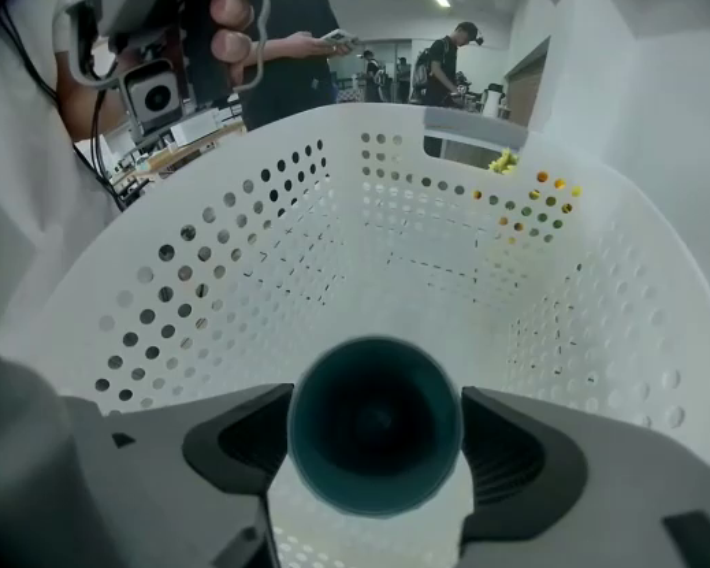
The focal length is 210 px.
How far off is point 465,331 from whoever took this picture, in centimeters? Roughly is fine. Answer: 23 cm
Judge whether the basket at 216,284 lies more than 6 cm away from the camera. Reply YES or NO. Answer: YES
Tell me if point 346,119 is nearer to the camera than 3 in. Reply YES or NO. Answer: NO
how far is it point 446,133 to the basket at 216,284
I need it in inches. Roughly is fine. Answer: 8 in
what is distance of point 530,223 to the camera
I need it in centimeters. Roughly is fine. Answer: 14 cm
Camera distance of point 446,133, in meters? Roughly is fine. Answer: 0.13 m
